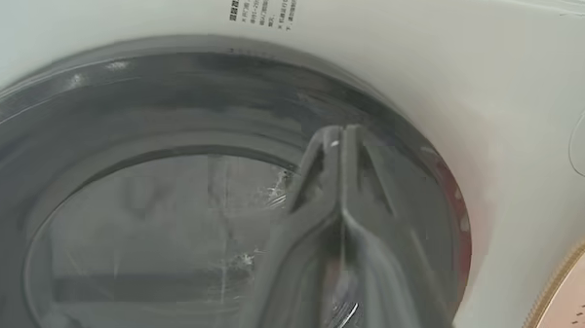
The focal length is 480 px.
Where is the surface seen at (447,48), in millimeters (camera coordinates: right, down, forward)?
(124, -94, 370)

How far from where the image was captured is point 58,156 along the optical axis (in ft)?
1.208

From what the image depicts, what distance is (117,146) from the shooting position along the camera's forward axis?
0.373 meters

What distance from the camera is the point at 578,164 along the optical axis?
1.423 ft

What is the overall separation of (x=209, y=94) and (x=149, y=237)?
0.168 meters

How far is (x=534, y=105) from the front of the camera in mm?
400

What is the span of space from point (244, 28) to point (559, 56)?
266mm

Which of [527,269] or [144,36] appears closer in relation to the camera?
[144,36]

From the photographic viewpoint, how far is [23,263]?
1.385 feet

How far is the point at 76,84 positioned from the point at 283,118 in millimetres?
139

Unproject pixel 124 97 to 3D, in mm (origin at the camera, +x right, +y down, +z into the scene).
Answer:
(-114, -46, 345)

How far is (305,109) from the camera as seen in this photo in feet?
1.182

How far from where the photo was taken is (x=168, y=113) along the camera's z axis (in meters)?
0.358

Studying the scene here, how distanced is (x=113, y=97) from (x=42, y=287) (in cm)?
20.3

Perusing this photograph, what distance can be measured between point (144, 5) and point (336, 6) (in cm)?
13.4

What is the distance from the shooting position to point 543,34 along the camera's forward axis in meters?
0.370

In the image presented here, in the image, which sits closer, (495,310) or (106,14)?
(106,14)

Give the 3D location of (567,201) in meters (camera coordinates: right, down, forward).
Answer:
(0.279, 0.040, 0.455)

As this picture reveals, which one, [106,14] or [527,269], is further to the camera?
[527,269]

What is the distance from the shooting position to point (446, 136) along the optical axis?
0.406 meters

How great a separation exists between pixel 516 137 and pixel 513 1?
0.409 ft
